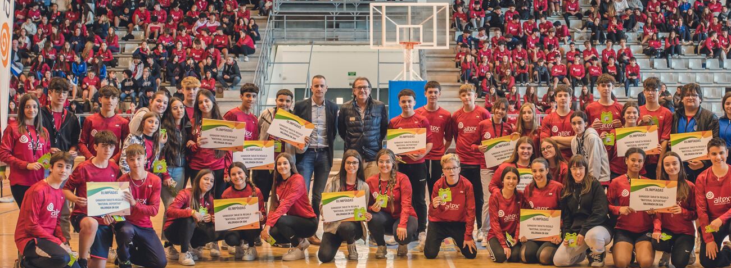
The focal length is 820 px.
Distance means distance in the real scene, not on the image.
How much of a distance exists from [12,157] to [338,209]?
256 centimetres

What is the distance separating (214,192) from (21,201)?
1.60 meters

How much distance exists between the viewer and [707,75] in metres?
20.6

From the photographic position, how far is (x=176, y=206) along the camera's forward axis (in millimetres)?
6929

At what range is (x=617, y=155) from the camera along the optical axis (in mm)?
7262

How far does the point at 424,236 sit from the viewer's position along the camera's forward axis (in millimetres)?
8096

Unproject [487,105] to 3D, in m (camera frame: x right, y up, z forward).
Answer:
(2.15, 0.50, 14.36)

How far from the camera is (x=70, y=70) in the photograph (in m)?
20.1

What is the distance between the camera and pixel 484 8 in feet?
74.7

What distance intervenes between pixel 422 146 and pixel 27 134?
326 cm

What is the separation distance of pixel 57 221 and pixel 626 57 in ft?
53.1

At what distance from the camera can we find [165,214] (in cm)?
713

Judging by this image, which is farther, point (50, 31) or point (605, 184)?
point (50, 31)

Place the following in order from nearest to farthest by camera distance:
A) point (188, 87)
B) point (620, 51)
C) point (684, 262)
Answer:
point (684, 262) < point (188, 87) < point (620, 51)

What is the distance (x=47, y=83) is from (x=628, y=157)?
15.8m

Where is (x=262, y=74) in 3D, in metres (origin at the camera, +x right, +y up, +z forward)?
(-2.51, 1.47, 20.47)

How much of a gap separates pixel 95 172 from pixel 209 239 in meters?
1.10

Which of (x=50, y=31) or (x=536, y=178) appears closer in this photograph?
(x=536, y=178)

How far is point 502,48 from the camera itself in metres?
20.0

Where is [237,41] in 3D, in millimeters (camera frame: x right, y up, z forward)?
(-3190, 2314, 20903)

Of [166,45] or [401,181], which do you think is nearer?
[401,181]

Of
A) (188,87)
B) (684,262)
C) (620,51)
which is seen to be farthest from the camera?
(620,51)

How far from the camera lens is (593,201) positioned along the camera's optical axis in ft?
21.7
